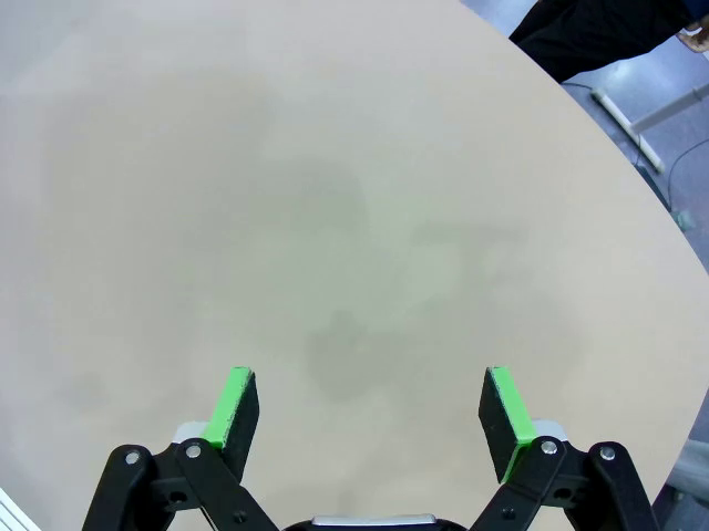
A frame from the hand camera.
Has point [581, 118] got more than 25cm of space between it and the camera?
yes

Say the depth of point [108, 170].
24.3cm

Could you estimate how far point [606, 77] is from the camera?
148.6cm

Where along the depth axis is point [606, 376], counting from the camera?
29.4cm

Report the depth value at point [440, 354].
26.9cm

